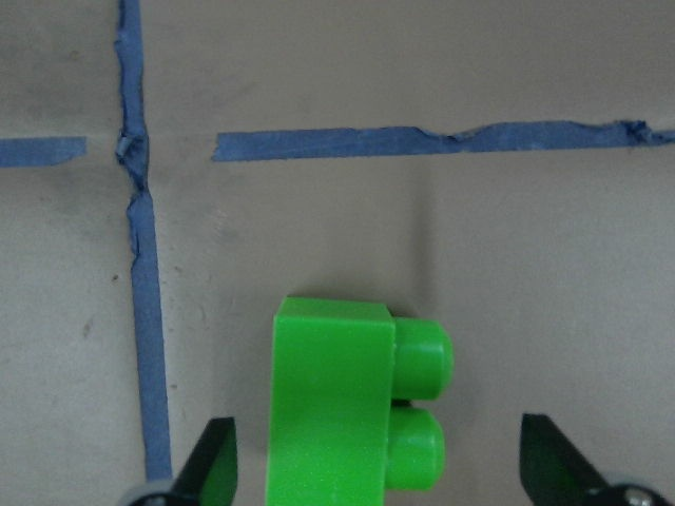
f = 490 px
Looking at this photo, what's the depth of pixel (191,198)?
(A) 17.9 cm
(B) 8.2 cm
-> A
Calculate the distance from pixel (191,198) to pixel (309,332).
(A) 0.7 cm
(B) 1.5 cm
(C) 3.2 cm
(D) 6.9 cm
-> D
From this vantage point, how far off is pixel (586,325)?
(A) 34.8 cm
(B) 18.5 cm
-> B
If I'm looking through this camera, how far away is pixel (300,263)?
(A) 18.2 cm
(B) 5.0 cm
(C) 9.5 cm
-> A
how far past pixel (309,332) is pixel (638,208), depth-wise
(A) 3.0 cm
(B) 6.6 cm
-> A
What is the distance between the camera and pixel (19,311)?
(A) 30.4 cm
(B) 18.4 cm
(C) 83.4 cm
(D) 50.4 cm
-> B
